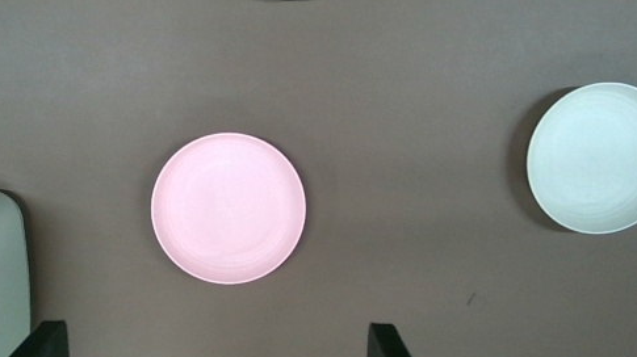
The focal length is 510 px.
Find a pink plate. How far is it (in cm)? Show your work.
Location: (229, 208)
Opposite edges: (174, 154), (281, 261)
Size in the image = √((281 - 174)² + (261 - 154)²) = 151 px
True size ≈ 19.8 cm
Depth = focal length · true size / size in the image = 510 · 19.8 / 151 = 66.9 cm
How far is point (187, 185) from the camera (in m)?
0.676
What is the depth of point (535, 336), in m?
0.710
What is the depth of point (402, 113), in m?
0.673
